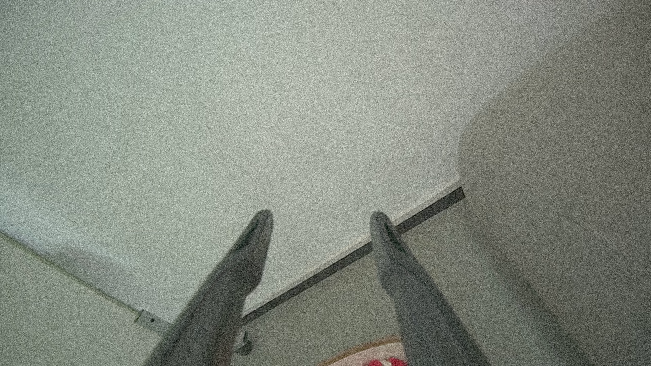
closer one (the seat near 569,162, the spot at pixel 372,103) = the seat near 569,162
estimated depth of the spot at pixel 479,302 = 509 millimeters
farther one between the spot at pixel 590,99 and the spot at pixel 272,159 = the spot at pixel 272,159
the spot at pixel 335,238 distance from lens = 801 millimeters
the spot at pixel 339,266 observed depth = 863 millimeters
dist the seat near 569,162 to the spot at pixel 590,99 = 71 millimeters
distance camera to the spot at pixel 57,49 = 509 millimeters
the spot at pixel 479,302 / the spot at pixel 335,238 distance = 423 millimeters
